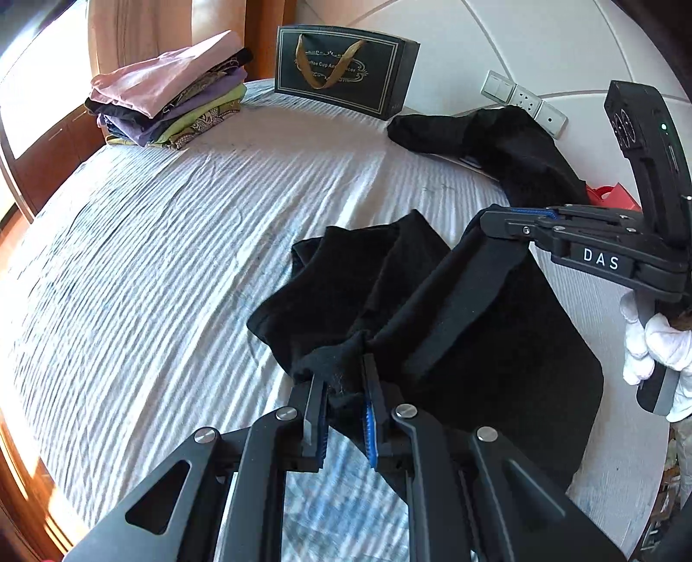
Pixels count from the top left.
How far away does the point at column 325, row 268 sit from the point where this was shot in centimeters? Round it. 21
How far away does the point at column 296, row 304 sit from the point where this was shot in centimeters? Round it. 19
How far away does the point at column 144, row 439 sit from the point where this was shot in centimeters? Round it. 14
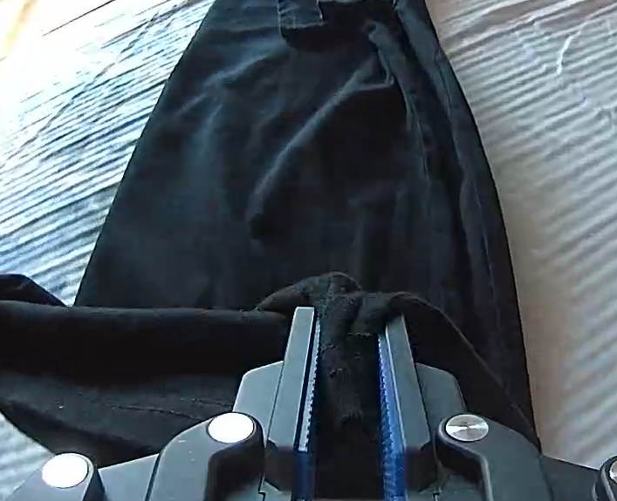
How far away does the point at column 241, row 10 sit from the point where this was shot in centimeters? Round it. 41
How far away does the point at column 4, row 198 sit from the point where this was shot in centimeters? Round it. 37
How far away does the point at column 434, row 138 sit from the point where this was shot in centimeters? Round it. 27
